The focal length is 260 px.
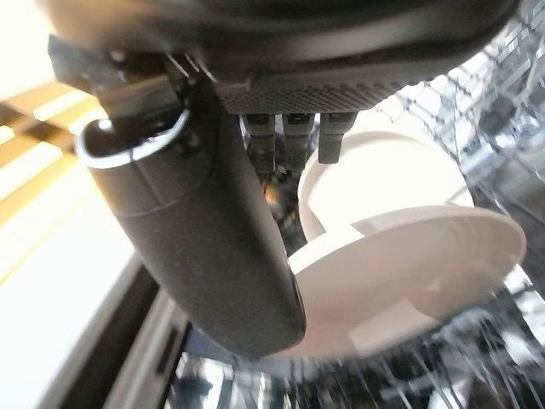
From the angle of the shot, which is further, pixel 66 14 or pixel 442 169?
pixel 442 169

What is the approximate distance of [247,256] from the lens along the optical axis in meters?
0.069

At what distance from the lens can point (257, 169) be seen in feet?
0.487

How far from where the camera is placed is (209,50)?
48mm

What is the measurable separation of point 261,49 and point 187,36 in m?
0.013

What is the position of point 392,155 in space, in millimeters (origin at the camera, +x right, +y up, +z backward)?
(148, 71, -318)

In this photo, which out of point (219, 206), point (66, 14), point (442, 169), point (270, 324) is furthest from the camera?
point (442, 169)

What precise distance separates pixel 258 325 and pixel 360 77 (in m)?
0.079

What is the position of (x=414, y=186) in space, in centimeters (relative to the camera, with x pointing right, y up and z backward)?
(16.9, 3.2, -30.7)

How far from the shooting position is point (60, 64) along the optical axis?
0.045 m

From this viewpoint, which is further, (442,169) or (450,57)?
(442,169)

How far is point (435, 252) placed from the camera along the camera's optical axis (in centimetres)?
20.4

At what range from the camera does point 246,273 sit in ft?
0.236

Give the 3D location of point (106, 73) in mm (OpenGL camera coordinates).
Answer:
(-30, 25, -46)

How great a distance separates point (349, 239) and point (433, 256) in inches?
3.87

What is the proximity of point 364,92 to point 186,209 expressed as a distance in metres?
0.052

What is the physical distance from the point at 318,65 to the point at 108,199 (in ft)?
0.184

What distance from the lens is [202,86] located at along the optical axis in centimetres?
5.2

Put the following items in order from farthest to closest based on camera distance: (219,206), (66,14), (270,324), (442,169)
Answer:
(442,169) → (270,324) → (219,206) → (66,14)

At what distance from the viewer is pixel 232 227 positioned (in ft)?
0.208

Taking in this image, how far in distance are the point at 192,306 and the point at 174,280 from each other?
0.041ft

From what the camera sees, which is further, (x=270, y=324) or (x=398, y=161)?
(x=398, y=161)

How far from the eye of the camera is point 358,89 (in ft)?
0.207
